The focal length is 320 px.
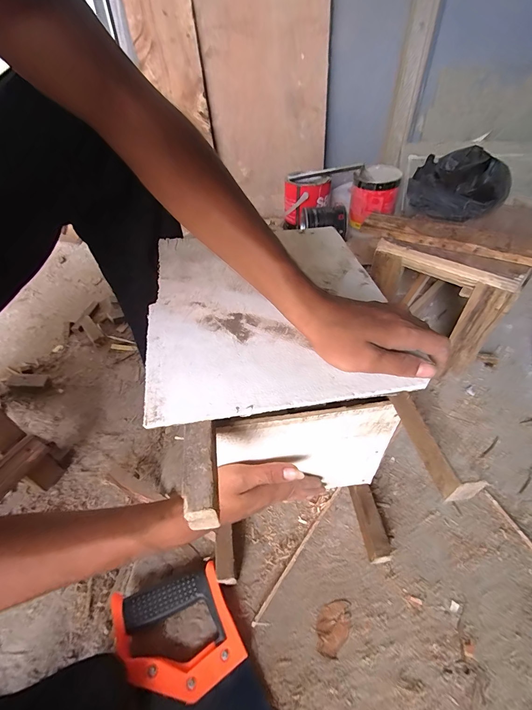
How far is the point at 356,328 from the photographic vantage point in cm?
27.8

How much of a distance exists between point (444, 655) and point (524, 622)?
104mm

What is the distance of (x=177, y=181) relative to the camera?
0.902ft

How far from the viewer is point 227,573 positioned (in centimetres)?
37.9

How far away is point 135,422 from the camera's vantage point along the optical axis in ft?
2.08

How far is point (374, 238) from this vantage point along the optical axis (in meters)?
1.01

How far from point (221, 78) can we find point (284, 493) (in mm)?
1173

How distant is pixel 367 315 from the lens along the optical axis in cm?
28.3

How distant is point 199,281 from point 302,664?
43.9 cm

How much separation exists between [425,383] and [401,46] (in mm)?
1184

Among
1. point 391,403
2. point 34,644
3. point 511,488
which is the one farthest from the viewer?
point 511,488

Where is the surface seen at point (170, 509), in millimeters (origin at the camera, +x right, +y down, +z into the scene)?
(-95, 153, 318)

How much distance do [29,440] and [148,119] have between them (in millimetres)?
478

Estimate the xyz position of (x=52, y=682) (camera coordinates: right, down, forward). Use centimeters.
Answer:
(-20.1, 30.8, 30.2)

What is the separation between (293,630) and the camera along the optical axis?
365 millimetres

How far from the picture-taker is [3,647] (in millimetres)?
391

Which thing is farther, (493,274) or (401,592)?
(493,274)

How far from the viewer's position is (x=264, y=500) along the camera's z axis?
34.8cm

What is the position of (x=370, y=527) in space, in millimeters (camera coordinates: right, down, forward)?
(134, 221, 411)

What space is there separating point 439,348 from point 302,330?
12.3cm

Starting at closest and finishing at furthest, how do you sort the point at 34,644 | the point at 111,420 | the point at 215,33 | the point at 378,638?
1. the point at 378,638
2. the point at 34,644
3. the point at 111,420
4. the point at 215,33

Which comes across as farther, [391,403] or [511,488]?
[511,488]
